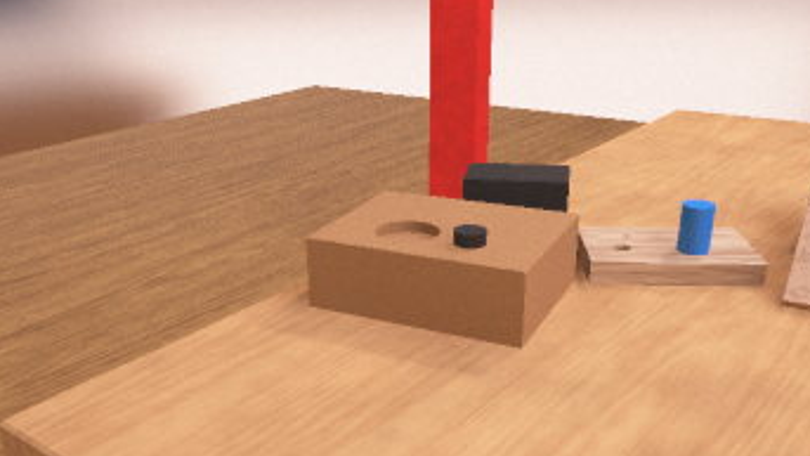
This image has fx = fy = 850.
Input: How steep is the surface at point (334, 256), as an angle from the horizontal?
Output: 89 deg.
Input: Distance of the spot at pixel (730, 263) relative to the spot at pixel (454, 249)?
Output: 0.174 meters.
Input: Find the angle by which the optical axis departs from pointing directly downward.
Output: 71 deg.
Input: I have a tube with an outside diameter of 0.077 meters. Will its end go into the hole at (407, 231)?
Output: Nope.
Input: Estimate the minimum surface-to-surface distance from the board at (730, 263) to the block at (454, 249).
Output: 0.008 meters.
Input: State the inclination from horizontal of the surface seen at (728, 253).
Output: 2 deg.
